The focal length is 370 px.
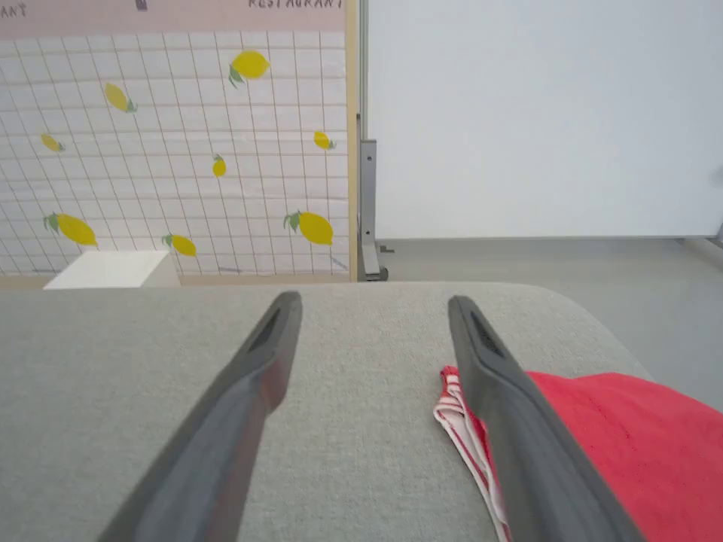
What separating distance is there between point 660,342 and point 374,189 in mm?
783

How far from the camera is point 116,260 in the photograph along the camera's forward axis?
2.947 ft

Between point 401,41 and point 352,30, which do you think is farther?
point 401,41

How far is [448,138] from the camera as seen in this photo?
3.163 ft

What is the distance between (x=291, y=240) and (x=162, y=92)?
0.410 meters

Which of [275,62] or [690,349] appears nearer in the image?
[275,62]

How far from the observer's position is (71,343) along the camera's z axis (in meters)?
0.345

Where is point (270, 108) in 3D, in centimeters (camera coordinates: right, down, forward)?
(-18.4, -33.2, 76.0)

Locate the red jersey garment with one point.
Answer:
(631, 452)

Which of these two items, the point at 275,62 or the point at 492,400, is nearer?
the point at 492,400

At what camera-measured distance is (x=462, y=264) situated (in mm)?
1138

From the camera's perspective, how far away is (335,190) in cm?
85.7

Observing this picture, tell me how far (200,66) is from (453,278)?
80.0 centimetres

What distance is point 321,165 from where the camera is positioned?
0.825 m

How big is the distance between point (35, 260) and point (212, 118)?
2.074ft

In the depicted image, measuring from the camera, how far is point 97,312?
391 millimetres

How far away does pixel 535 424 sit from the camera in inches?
2.68

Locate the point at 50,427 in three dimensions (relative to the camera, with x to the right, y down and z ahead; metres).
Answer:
(-0.228, 0.115, 0.266)
